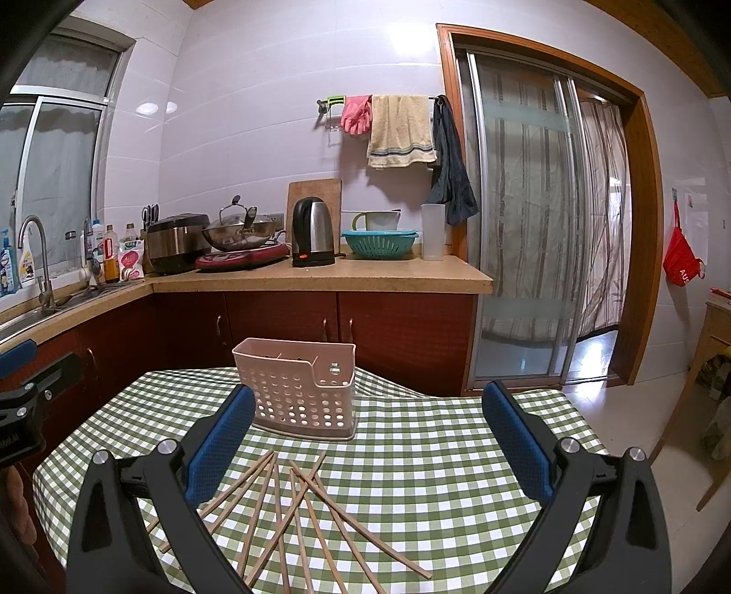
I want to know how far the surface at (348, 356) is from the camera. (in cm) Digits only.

42

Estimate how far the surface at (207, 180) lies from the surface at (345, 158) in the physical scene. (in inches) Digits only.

31

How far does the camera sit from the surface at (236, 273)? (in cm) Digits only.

86

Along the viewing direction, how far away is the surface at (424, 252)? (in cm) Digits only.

104

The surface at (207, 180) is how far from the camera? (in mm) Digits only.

1251

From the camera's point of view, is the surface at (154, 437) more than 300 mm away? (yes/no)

Yes.

